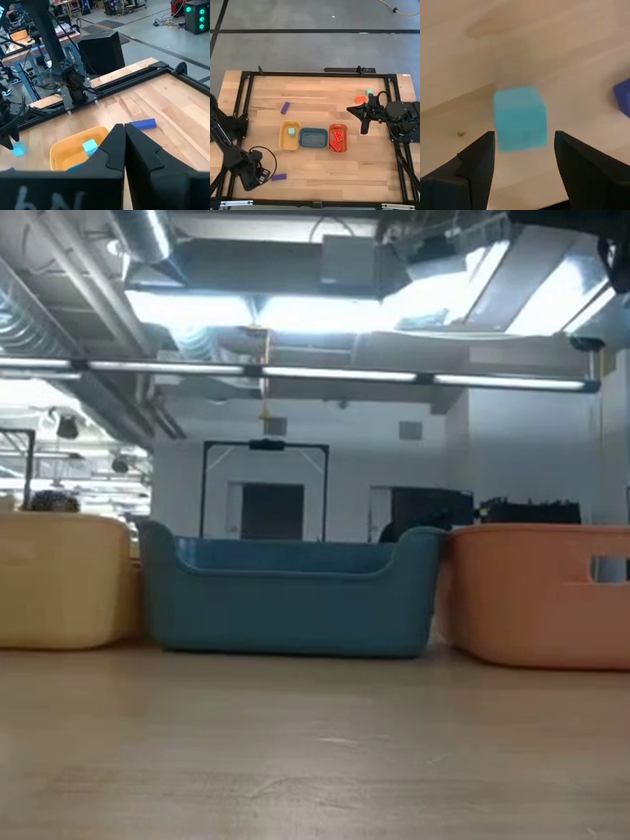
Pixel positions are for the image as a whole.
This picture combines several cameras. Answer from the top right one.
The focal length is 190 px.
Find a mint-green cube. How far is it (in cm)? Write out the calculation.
Pixel: (519, 118)
Endpoints: (495, 122), (546, 116)
Span in the image = √((546 - 495)² + (122 - 116)²) = 51 px
Physical span ≈ 3.3 cm
Depth = focal length · physical span / span in the image = 190 · 3.3 / 51 = 12.3 cm
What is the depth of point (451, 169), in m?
0.06
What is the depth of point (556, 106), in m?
0.18
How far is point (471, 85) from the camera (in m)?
0.16
